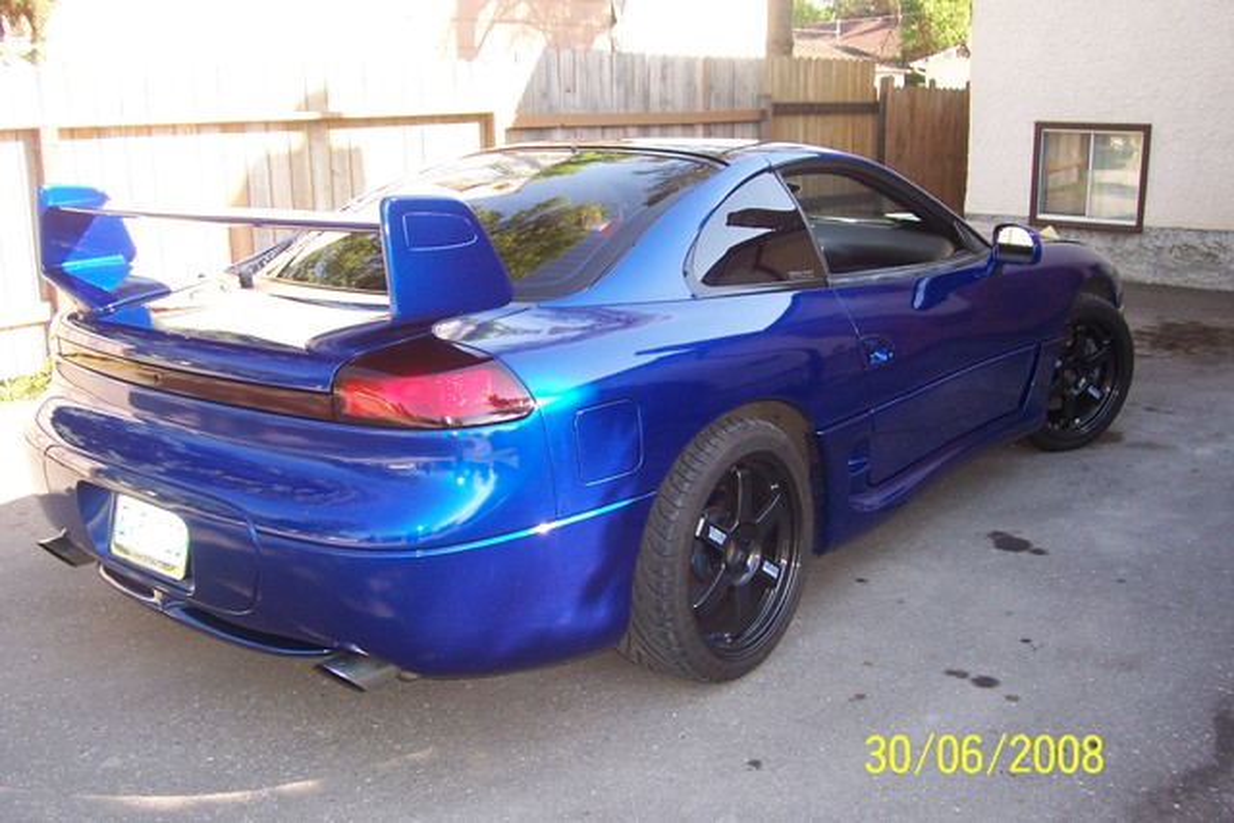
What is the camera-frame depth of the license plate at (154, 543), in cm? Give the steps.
Edge pixels: (112, 523), (189, 552)
Physical size across the line of sight ≈ 18.3 cm
Size in the image = √((189 - 112)² + (552 - 523)²) = 82 px
Focal length ≈ 1170 px
Depth = focal length × physical size / size in the image = 1170 × 18.3 / 82 = 261.1 cm
